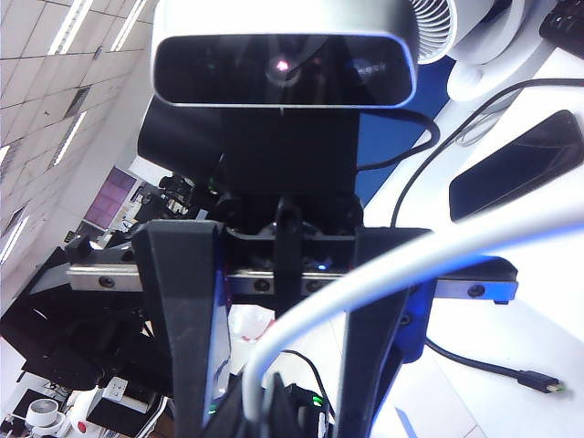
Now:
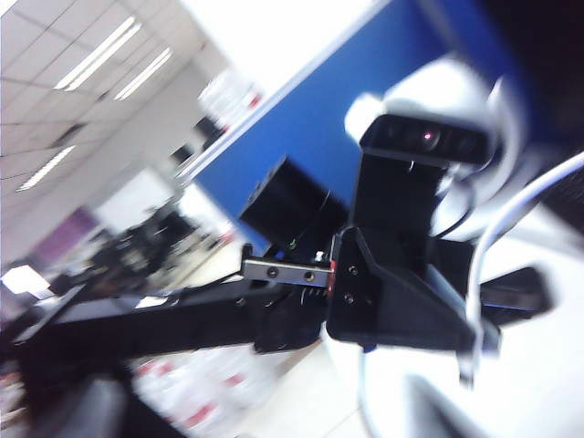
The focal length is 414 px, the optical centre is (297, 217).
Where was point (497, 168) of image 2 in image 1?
[509, 8]
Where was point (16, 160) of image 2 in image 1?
[39, 137]
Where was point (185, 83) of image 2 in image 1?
hidden
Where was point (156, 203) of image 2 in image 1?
hidden
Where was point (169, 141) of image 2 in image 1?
hidden
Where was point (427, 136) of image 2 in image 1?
moved
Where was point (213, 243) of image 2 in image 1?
hidden
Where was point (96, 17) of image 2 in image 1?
out of view
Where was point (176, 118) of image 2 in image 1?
hidden
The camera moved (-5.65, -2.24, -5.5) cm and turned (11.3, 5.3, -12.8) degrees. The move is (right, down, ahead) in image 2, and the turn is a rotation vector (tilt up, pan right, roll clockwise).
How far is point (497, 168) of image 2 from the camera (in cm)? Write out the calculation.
Match in image 1: (509, 8)
Lens distortion: small
With the camera's turn undone = (509, 8) rotated by (-11.3, -5.3, 12.8) degrees = (479, 150)
Disparity in x = 479 − 497 = -18 px
Pixels from centre = 479 − 297 = 182 px
Depth = (focal length × move right − pixels from centre × move ahead) / disparity = (414 × (-5.65) − 182 × (-5.5)) / (-18) = (-2339.1 − (-1001)) / (-18) = -1338.1 / (-18) = 74.3 cm
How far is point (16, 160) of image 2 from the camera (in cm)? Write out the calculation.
Match in image 1: (39, 137)
Lens distortion: small
With the camera's turn undone = (39, 137) rotated by (-11.3, -5.3, 12.8) degrees = (9, 156)
Disparity in x = 9 − 16 = -7 px, too small to triangulate
Depth by eye ≈ 494.0 cm
